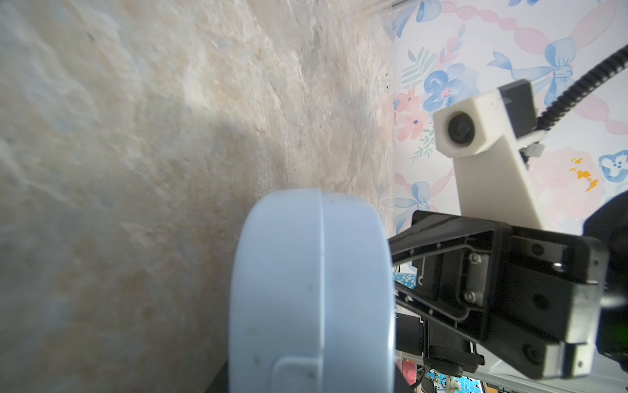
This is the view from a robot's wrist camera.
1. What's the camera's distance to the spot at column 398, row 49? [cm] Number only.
68.3
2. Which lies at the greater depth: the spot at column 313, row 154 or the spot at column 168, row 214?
spot at column 313, row 154
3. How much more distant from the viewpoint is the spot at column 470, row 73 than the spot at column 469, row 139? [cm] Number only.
46.9
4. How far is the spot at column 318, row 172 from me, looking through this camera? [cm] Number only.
18.6
